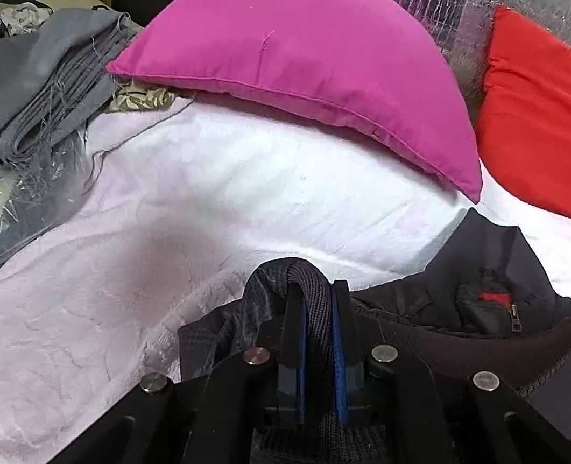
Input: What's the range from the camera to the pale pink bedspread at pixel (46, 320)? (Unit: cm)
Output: 19.7 cm
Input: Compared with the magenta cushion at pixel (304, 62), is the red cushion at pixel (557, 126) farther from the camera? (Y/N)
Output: Y
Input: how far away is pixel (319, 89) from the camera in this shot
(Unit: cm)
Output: 24.3 cm
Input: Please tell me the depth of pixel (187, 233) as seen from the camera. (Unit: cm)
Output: 28.3 cm
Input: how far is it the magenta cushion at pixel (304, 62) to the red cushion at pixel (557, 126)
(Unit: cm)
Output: 48.9 cm
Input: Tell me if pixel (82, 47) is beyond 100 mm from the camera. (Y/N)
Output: Y
